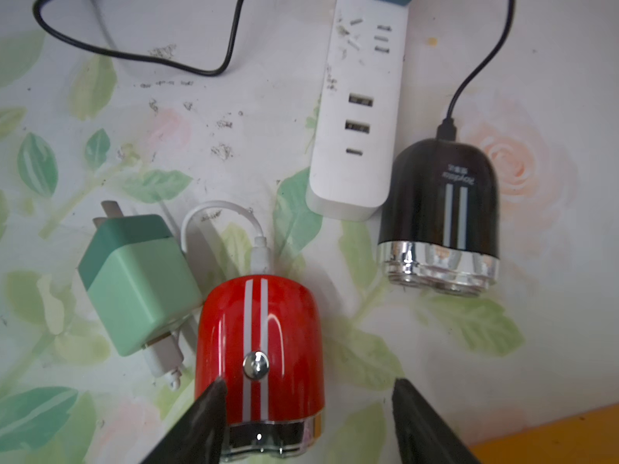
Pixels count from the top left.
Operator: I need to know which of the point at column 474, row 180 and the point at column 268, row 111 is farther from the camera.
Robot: the point at column 268, row 111
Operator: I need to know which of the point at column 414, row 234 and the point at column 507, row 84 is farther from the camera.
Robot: the point at column 507, row 84
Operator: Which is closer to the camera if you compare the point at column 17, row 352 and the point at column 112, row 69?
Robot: the point at column 17, row 352
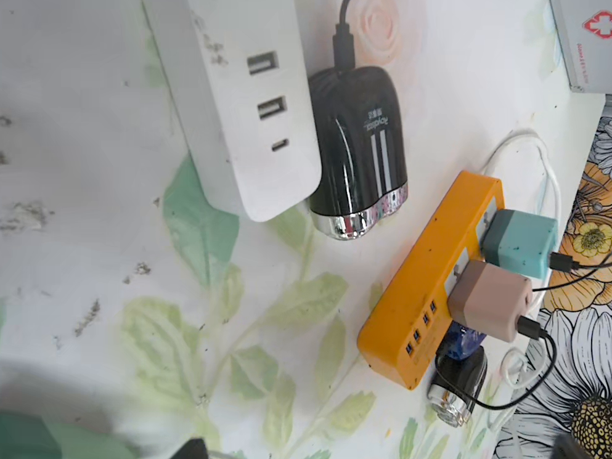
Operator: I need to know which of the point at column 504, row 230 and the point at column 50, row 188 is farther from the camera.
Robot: the point at column 504, row 230
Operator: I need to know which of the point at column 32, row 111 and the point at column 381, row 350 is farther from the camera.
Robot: the point at column 381, row 350
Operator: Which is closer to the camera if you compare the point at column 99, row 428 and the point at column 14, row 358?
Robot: the point at column 14, row 358
